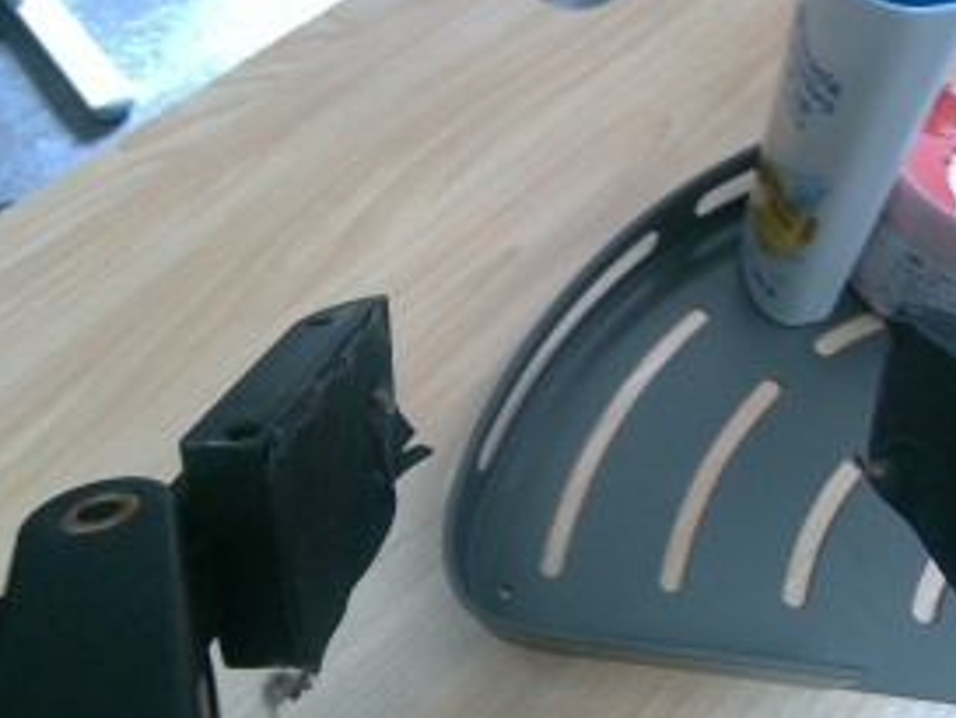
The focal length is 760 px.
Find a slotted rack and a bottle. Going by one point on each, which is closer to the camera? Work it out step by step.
Slotted rack: pixel (667, 488), depth ≈ 26.9 cm
Bottle: pixel (856, 103), depth ≈ 19.5 cm
Comparison: 19.5 < 26.9
Closer: bottle
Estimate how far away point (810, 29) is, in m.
0.197
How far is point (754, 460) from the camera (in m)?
0.272
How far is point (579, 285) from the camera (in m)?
0.268
